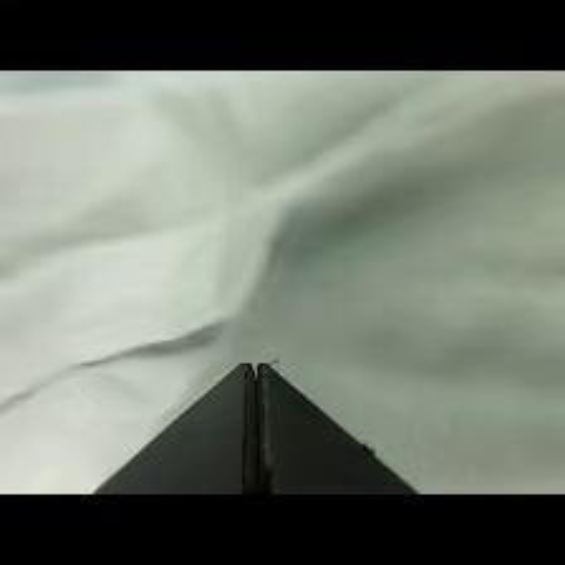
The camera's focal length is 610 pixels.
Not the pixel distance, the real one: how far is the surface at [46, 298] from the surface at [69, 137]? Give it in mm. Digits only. 59
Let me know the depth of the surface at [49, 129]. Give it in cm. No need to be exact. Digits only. 20
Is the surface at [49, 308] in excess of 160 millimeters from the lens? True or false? true
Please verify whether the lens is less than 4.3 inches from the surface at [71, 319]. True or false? false
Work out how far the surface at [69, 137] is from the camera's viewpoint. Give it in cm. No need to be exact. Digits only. 21
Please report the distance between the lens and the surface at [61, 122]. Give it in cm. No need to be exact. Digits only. 20
